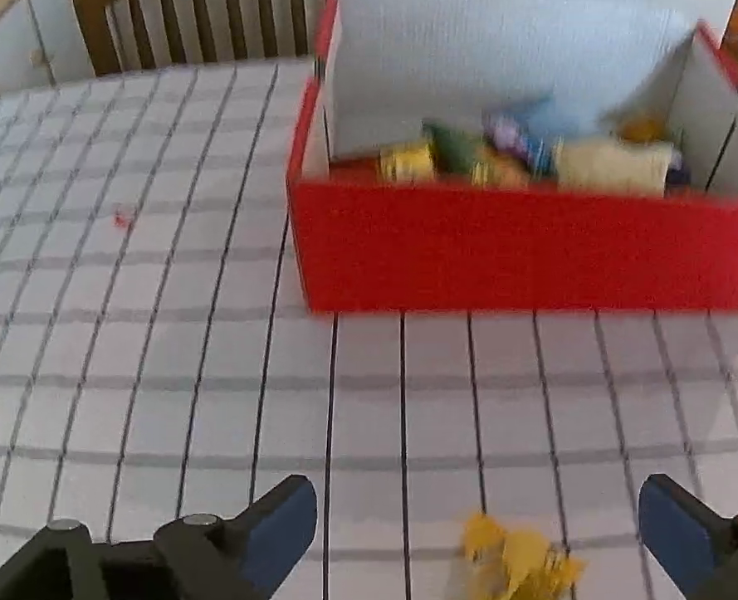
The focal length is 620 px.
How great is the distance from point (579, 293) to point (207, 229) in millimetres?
243

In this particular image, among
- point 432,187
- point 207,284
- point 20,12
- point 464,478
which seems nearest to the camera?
point 432,187

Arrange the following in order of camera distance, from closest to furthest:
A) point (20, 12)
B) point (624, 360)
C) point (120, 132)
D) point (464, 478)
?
point (464, 478), point (624, 360), point (120, 132), point (20, 12)

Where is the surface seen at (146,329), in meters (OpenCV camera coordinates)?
(-0.135, 0.016, 0.359)

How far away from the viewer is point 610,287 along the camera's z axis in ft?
1.072

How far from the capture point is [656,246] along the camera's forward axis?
29.3cm

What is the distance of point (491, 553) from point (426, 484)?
0.056 m

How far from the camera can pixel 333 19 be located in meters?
0.381

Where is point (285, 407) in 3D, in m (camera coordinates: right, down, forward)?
(-0.045, 0.055, 0.323)

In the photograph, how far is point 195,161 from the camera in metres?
0.454

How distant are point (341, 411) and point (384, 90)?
25.9 cm

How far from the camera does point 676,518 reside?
0.332ft

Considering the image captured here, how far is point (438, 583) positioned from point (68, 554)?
0.216 meters

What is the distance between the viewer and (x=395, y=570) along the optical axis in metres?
0.266

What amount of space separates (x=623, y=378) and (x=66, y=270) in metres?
0.364

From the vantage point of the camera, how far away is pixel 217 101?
504mm

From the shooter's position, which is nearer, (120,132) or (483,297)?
(483,297)

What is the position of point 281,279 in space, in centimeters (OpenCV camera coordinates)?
(-5.3, -1.3, 37.7)

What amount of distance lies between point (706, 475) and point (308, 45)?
0.960 metres

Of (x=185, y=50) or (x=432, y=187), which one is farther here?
(x=185, y=50)

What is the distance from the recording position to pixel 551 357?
1.098ft

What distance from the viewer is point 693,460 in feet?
0.946

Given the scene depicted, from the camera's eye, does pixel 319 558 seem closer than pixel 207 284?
Yes
